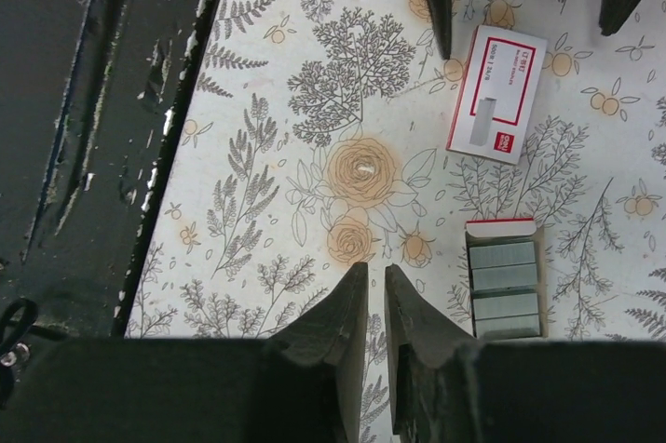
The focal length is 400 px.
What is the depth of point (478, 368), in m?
0.039
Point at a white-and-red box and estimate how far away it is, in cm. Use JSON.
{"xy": [506, 52], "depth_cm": 21.4}
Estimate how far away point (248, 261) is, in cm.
24.0
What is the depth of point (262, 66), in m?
0.230
